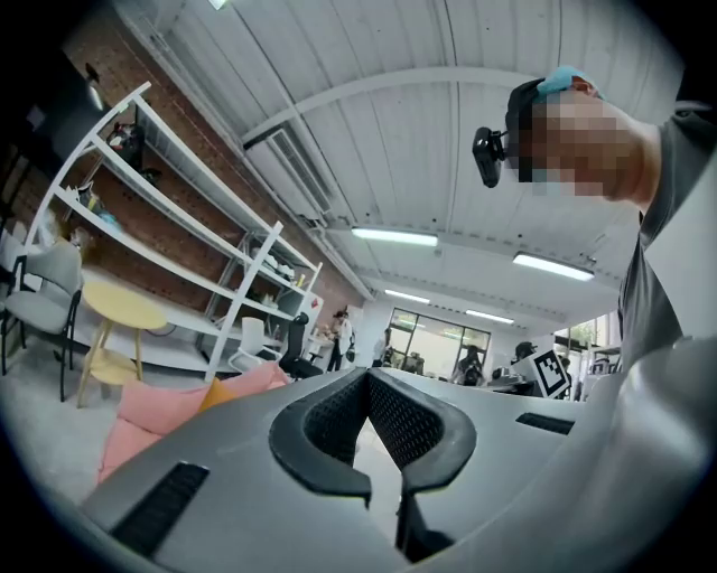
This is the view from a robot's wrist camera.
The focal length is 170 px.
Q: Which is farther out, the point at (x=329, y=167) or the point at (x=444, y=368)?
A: The point at (x=444, y=368).
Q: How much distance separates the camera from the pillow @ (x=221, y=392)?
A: 1.6 feet.
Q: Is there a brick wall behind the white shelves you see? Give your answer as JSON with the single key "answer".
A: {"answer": "yes"}
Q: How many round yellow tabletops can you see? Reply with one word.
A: One
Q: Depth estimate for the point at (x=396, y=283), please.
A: 14.2 feet.
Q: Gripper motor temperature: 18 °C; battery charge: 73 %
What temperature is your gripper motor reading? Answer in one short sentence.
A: My gripper motor is reading 18 °C.
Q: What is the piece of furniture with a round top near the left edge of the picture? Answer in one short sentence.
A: It is a small yellow table.
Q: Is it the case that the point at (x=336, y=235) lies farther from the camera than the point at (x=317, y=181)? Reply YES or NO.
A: YES.
